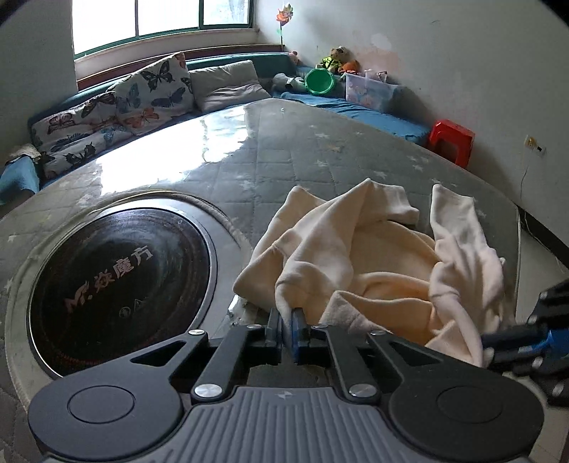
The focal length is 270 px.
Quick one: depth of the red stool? 1.37m
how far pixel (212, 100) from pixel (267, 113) 1.32m
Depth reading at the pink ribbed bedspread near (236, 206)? Not in the image
